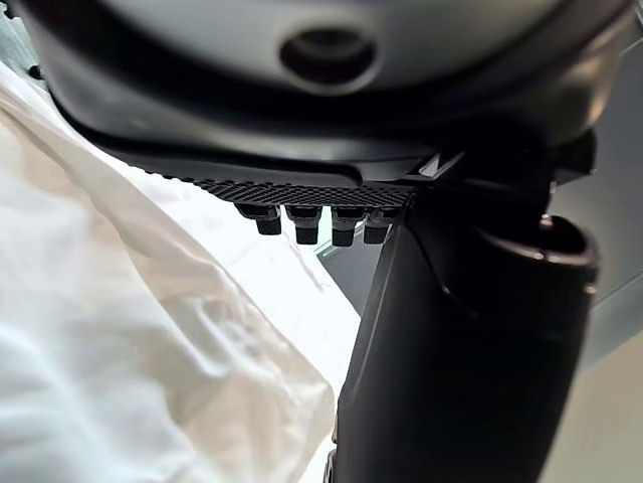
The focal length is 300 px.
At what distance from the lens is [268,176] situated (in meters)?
0.07

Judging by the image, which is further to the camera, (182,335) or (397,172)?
(182,335)

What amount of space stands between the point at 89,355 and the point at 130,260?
88mm

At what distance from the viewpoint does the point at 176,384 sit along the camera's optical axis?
7.31 inches

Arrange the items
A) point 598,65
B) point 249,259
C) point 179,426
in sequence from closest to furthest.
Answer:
1. point 598,65
2. point 179,426
3. point 249,259

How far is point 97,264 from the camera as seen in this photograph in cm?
19.1

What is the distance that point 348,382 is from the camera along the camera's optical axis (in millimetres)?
76

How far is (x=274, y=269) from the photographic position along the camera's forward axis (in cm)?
52.9

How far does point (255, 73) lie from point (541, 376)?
0.203 ft

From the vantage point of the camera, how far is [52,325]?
0.14m

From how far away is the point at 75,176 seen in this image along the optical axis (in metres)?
0.22

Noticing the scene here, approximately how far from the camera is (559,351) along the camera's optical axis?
0.04 metres

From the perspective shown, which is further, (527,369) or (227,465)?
(227,465)

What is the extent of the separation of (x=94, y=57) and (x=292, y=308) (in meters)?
0.48

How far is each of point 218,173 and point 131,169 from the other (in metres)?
0.32

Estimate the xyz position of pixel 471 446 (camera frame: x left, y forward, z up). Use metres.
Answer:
(-0.021, 0.047, -0.029)

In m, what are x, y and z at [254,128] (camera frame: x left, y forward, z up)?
(0.014, 0.051, 0.022)

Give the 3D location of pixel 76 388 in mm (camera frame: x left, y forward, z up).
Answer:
(117, 135, -60)

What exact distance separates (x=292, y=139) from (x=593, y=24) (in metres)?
0.04

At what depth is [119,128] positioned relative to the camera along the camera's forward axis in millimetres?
52

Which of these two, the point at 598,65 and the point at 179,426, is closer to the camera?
the point at 598,65

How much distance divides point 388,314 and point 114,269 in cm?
21.0

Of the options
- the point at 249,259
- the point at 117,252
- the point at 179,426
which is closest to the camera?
the point at 179,426
